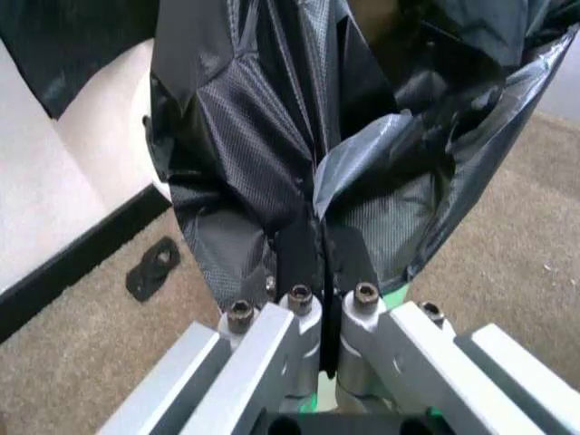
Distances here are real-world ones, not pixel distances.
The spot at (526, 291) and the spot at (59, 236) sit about 26.7 inches from each other.
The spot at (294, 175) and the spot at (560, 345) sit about 16.8 inches from each other.
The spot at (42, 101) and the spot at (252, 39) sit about 12.6 inches from each other.
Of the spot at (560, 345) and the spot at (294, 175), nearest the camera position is the spot at (294, 175).
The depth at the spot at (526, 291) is 15.9 inches.
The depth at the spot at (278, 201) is 5.0 inches.
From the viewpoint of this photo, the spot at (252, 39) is 4.7 inches away.
